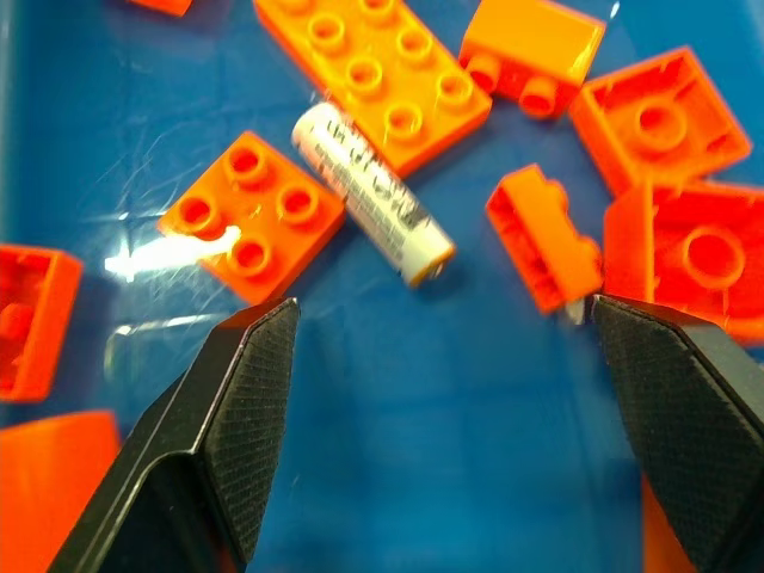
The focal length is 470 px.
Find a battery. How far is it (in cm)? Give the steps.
Position in the image: (383, 205)
Endpoints: (348, 213), (395, 175)
Size in the image = sqrt((395 - 348)^2 + (213 - 175)^2) = 60 px
True size ≈ 1.4 cm
Depth = focal length * true size / size in the image = 470 * 1.4 / 60 = 11.0 cm
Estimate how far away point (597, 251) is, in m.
0.11
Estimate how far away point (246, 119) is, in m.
0.13
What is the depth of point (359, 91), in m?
0.12
